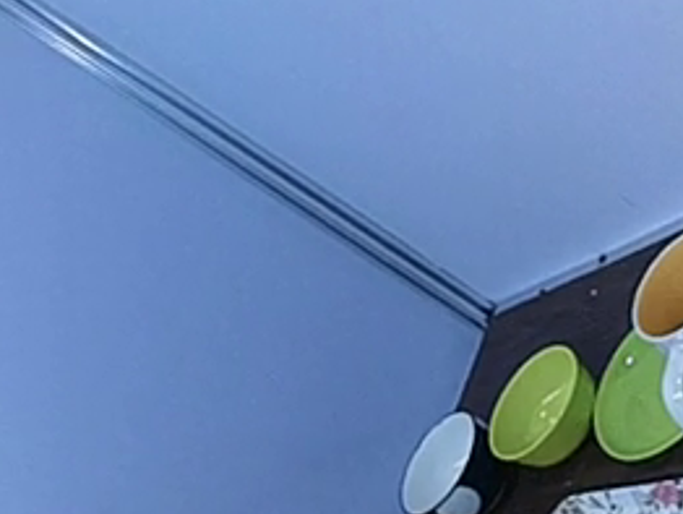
Could you estimate how far the point at (673, 69) is from the camera? (in centimetres) Answer: 68.9 centimeters.
Camera distance of the black-and-white cup at (447, 465)? (in centimetres) Answer: 80.3 centimeters.
Find the distance between the point at (405, 455) and the camera. (in centimetres) Answer: 102.4 centimeters.
Say whether the point at (230, 450) is located less than 200 centimeters from the camera that shot this. Answer: Yes.
What's the camera-distance offset of the point at (415, 267) beyond the point at (676, 301)? (in centimetres) Answer: 52.1 centimeters.
Please give distance of the black-and-white cup at (447, 465) from the point at (123, 199). (in centimetres) Answer: 45.9 centimeters.
Calculate the distance from the point at (230, 450) to the point at (415, 267). (in centimetres) Answer: 32.7 centimeters.
How far is it from the point at (673, 69) over to the point at (405, 455)? (in centimetres) Answer: 55.2 centimeters.
